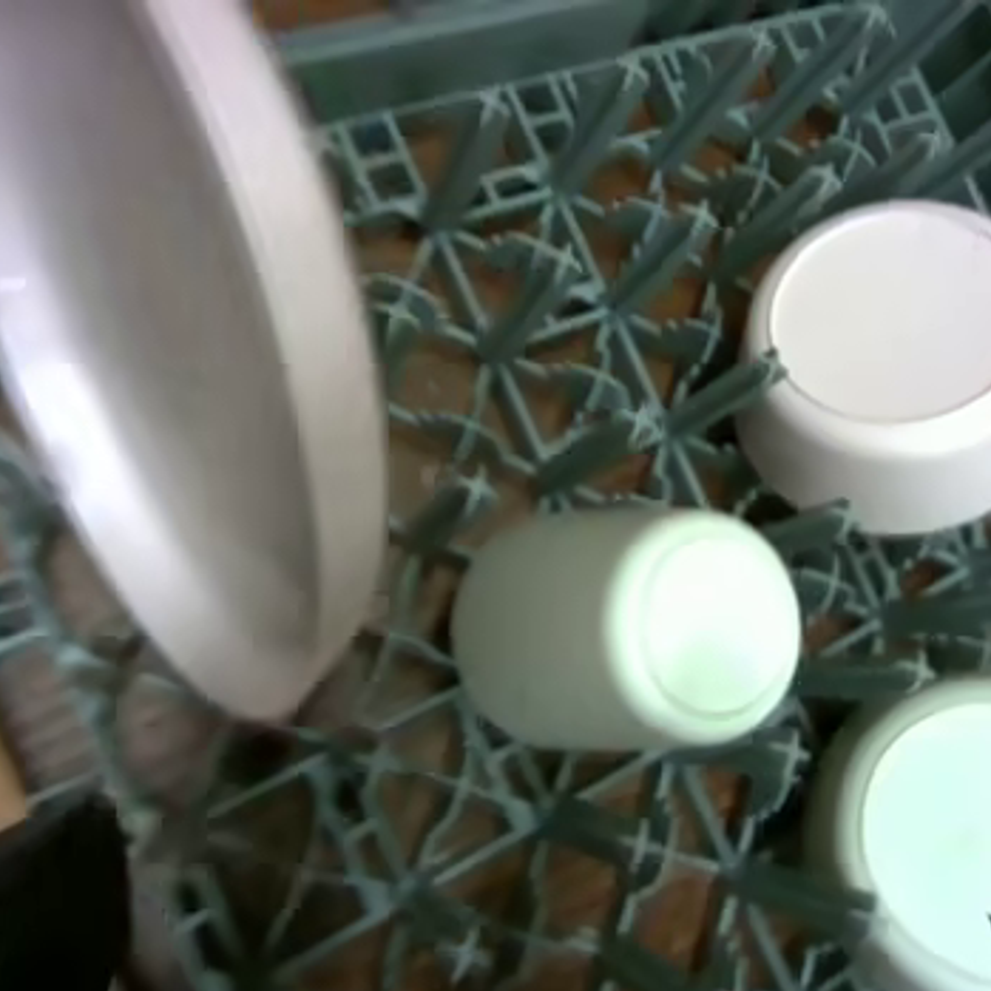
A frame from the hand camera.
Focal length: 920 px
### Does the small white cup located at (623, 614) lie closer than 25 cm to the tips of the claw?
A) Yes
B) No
A)

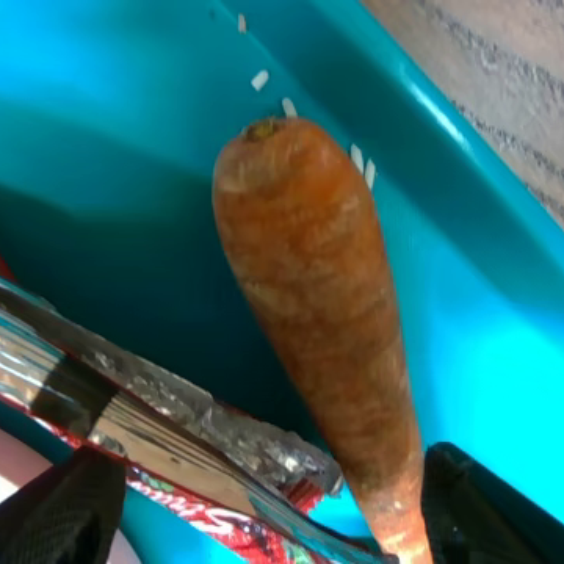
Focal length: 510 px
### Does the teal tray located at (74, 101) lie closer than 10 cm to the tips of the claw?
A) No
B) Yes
B)

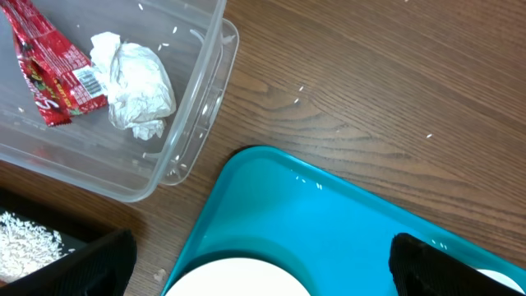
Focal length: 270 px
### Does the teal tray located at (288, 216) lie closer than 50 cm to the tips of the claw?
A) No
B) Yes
B)

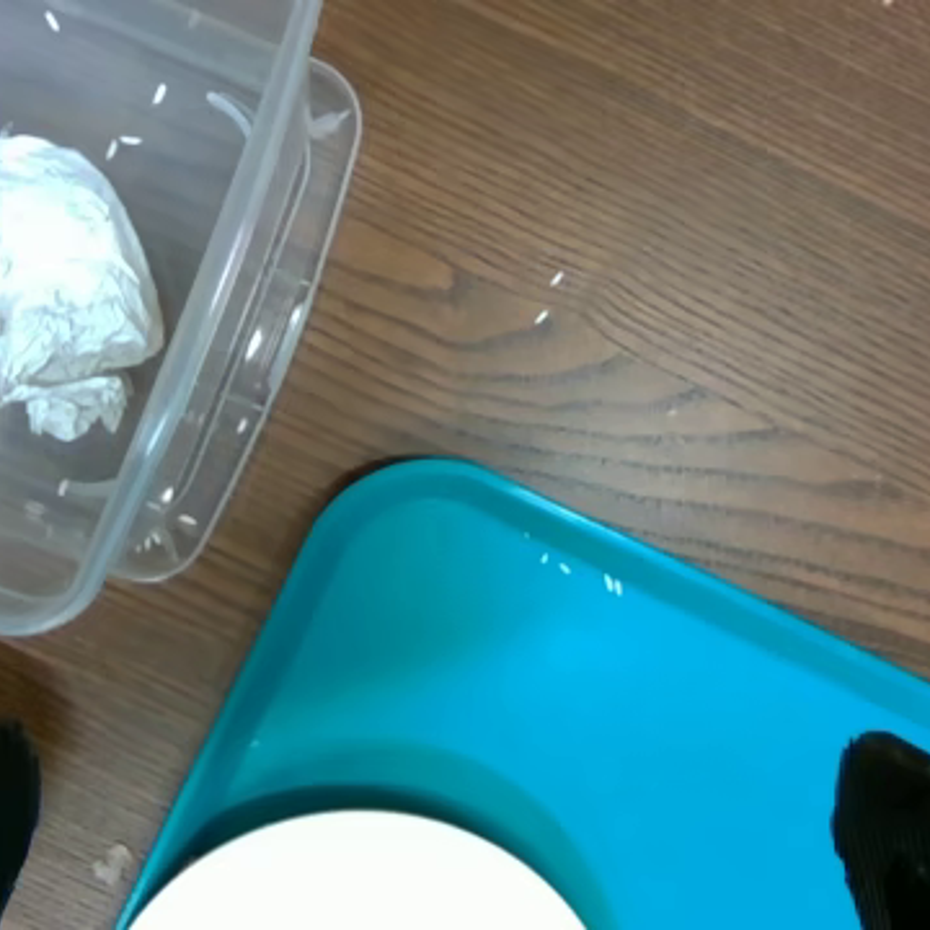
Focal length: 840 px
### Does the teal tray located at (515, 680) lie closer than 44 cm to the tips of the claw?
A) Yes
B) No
A)

